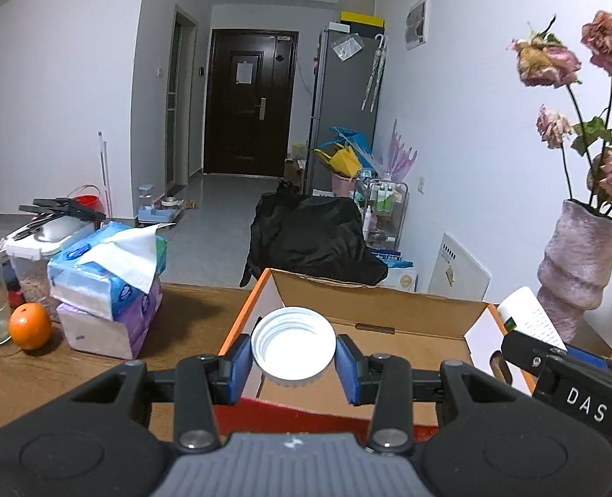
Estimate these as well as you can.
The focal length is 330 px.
Please tell me the depth of the brown wooden table at (190, 311) as seen from the camera. No need to be exact. Answer in a sentence. From the lens, the brown wooden table at (190, 311) is about 0.5 metres away.
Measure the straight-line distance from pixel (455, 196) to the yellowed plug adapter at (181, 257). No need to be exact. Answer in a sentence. This image doesn't seem to have a yellowed plug adapter in it.
How far away from the viewer does pixel (202, 53) sit? No need to be exact. Answer in a sentence. The distance from the camera to pixel (202, 53) is 3.6 metres.
how about the white plastic lid at (293, 345), is it farther than 0.29 metres from the camera
(yes/no) no
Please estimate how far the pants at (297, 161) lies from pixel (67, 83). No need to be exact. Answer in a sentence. I can't see the pants here.
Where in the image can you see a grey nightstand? I don't see the grey nightstand anywhere in the frame.
Locate an open orange cardboard box and estimate the distance from the camera (metres). (385, 311), 0.5 metres
